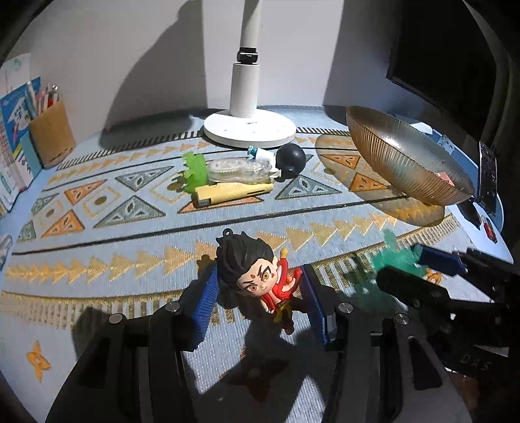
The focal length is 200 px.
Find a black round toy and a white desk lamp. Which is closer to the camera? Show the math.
Black round toy: pixel (291, 159), depth: about 21.6 cm
White desk lamp: pixel (244, 125), depth: about 29.6 cm
Compare the depths: 21.6 < 29.6
Closer: black round toy
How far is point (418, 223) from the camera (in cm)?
20.4
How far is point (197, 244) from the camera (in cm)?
15.9
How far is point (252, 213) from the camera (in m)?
0.189
